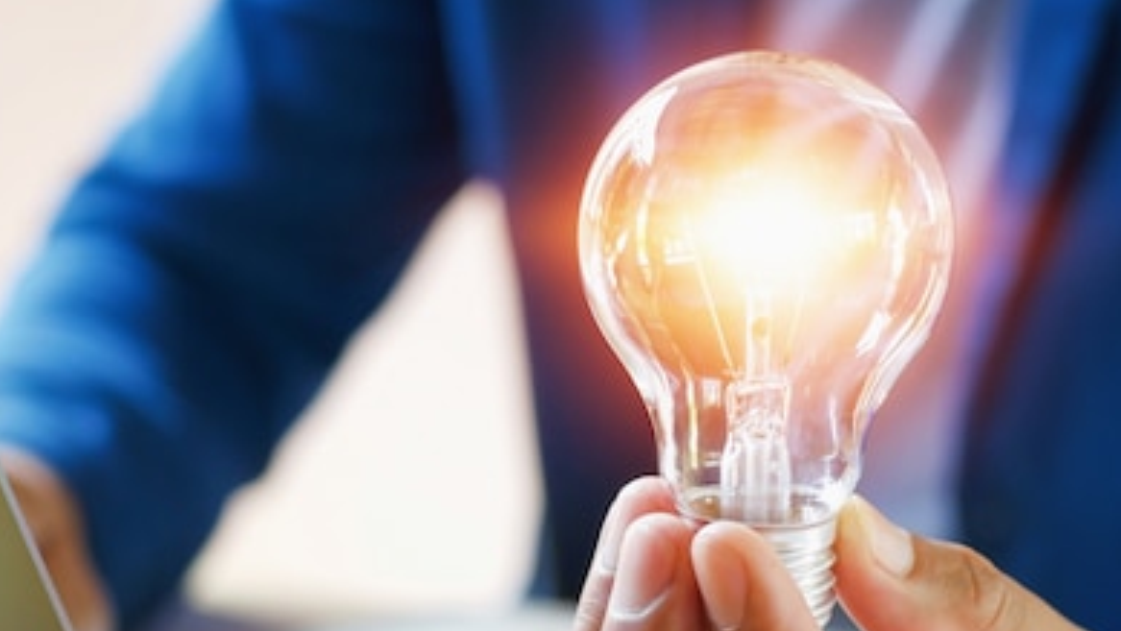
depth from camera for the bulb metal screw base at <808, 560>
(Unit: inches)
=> The bulb metal screw base at <808, 560> sits about 24.3 in away.
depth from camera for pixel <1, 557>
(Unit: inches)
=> Pixel <1, 557> sits about 25.0 in away.
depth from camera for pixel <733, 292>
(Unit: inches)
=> Pixel <733, 292> sits about 25.7 in away.
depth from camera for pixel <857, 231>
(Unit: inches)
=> Pixel <857, 231> sits about 25.4 in away.
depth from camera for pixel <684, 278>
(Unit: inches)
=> Pixel <684, 278> sits about 25.7 in away.
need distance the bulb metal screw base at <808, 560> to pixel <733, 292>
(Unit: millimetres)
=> It's about 59 mm.
